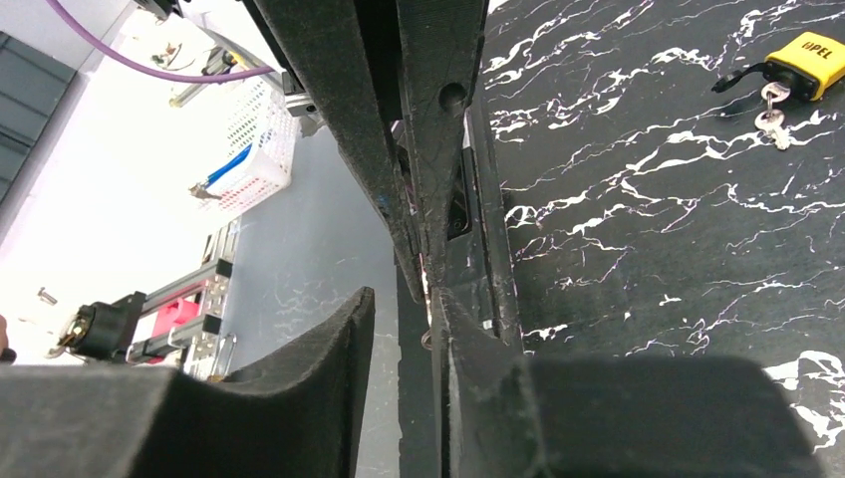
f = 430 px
Is it at most 0.9 m in a straight line from the gripper's fingertips to the lock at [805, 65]?
(1) No
(2) Yes
2
For the lock at [805, 65] to reach the location of the key at [769, 119], what distances along the camera's left/right, up/down and forward/back are needed?
(1) left: 0.010 m, down: 0.037 m, forward: 0.023 m
(2) left: 0.010 m, up: 0.037 m, forward: 0.023 m
1
